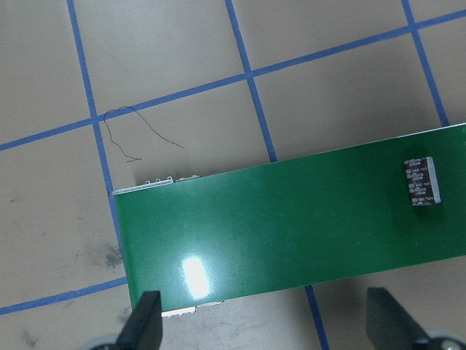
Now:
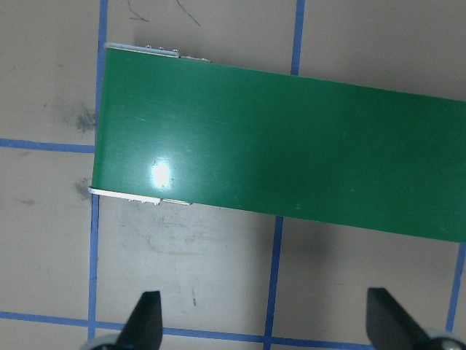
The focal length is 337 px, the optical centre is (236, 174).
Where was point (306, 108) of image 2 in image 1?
[291, 185]
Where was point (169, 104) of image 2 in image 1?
[178, 222]
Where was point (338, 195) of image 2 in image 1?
[348, 249]
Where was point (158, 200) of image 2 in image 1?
[193, 308]
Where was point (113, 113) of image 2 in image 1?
[135, 245]
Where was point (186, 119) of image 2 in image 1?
[196, 229]
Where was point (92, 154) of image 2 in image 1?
[126, 285]
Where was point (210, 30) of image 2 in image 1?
[193, 148]
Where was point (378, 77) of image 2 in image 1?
[343, 135]
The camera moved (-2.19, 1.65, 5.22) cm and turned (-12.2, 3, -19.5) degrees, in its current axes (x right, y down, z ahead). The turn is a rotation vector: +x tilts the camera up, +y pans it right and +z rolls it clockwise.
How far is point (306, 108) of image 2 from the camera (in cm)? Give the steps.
Same point in image 1: (291, 185)
Lens distortion: small
With the camera's turn undone = (291, 185) rotated by (12.2, -3, 19.5) degrees = (279, 129)
Parallax in x = 279 - 306 = -27 px
Pixels from centre = 279 - 236 = 43 px
Depth = (focal length × move right - pixels from centre × move ahead) / parallax = (337 × (-2.19) - 43 × 5.22) / (-27) = (-738.03 - 224.46) / (-27) = -962.49 / (-27) = 35.6 cm
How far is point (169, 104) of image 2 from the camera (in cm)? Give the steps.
Same point in image 1: (178, 222)
Lens distortion: small
With the camera's turn undone = (178, 222) rotated by (12.2, -3, 19.5) degrees = (159, 126)
Parallax in y = 126 - 104 = 22 px
Pixels from centre = 126 - 174 = -48 px
Depth = (focal length × move down - pixels from centre × move ahead) / parallax = (337 × 1.65 - (-48) × 5.22) / 22 = (556.05 - (-250.56)) / 22 = 806.61 / 22 = 36.7 cm
